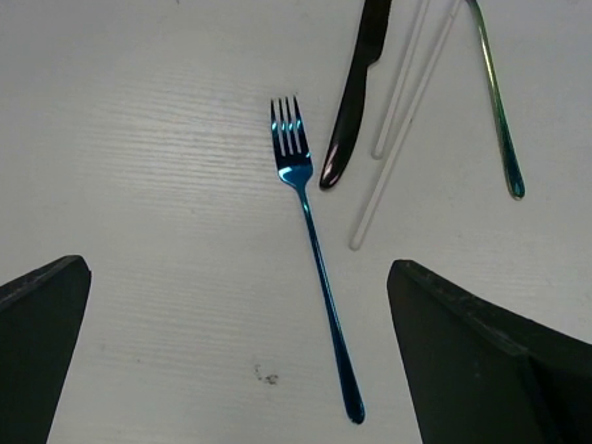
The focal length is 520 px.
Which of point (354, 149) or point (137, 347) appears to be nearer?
point (137, 347)

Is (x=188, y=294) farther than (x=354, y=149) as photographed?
No

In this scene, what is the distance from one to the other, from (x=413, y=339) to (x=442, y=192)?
0.24m

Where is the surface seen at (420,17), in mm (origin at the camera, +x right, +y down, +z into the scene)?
(89, -147, 372)

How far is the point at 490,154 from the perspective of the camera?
1.198 feet

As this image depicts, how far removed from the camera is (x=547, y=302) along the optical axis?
35.3 cm

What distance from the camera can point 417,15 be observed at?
0.38m

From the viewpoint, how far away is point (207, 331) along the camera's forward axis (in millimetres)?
326

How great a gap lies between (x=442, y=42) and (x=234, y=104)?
0.509 ft

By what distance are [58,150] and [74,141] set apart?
0.01 meters

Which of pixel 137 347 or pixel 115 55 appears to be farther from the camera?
pixel 115 55

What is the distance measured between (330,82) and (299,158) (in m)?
0.06

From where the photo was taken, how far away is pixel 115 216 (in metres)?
0.33

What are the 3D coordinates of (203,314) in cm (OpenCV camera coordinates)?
(-6.0, 5.9, 32.7)

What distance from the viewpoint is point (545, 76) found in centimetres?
37.8

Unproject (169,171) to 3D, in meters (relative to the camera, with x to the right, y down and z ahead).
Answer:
(-0.085, -0.034, 0.338)

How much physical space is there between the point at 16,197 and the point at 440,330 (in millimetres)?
305

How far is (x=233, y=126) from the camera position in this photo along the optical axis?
1.141ft

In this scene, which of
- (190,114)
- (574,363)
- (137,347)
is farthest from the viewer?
(190,114)

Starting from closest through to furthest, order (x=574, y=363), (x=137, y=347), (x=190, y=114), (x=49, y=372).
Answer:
(x=574, y=363)
(x=49, y=372)
(x=137, y=347)
(x=190, y=114)

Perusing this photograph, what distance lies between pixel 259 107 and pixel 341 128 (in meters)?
0.06

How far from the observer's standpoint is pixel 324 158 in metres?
0.35

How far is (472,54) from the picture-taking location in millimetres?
375
